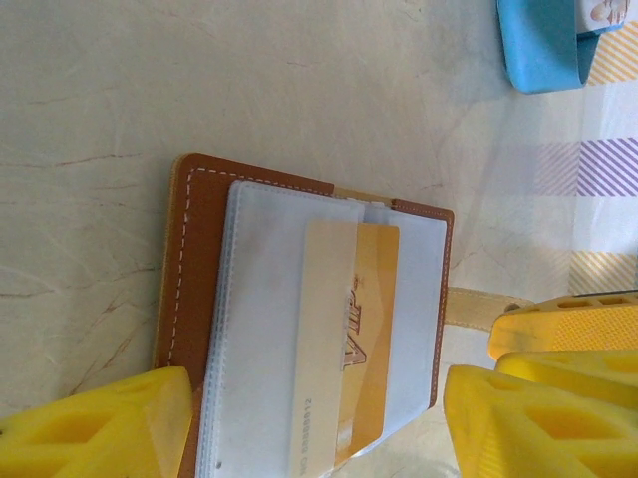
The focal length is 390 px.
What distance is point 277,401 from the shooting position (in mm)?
111

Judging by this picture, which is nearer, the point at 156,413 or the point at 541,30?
the point at 156,413

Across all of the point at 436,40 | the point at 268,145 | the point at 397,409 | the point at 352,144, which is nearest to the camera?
the point at 268,145

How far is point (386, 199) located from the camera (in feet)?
0.549

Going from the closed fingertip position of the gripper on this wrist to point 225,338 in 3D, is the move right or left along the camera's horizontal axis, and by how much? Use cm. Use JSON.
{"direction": "left", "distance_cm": 2.2}

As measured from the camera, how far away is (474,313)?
0.638 feet

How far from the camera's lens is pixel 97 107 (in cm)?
7.9

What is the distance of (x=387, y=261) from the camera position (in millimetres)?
149

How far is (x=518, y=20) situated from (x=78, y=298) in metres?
0.283

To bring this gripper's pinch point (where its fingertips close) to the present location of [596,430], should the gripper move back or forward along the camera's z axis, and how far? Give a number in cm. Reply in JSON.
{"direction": "back", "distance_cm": 2.8}

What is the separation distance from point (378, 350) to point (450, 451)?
15.2 centimetres

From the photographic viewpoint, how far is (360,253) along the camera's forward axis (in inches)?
5.33

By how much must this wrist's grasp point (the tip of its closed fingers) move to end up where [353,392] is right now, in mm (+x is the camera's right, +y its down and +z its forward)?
(14, 20, 47)

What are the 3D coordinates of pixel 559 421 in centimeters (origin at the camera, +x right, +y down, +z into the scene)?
(4.5, 3.3, 7.0)

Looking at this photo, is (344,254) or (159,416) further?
(344,254)

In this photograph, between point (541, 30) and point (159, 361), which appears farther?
point (541, 30)

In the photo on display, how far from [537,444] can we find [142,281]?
0.270 ft

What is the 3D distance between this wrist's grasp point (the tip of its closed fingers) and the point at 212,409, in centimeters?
2.6

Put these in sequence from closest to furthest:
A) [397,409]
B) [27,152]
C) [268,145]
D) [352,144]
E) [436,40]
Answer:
1. [27,152]
2. [268,145]
3. [352,144]
4. [397,409]
5. [436,40]

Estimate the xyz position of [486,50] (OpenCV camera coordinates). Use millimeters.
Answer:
(110, -121, 246)

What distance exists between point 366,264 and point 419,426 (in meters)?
0.125

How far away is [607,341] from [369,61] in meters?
0.129

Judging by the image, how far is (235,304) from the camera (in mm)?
96

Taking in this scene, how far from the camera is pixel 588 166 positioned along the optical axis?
62.3 centimetres

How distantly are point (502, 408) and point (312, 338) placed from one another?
0.062 metres

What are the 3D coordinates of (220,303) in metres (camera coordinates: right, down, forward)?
(-0.023, 0.015, 0.095)

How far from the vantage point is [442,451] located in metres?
0.240
